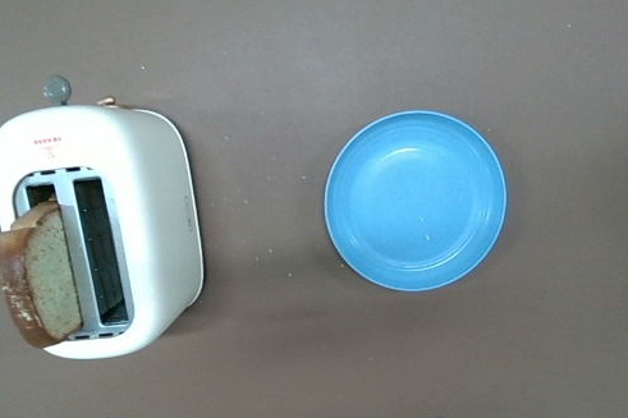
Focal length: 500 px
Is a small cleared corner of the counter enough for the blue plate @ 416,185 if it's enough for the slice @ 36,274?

no

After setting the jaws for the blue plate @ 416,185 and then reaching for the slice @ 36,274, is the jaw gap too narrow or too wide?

too wide

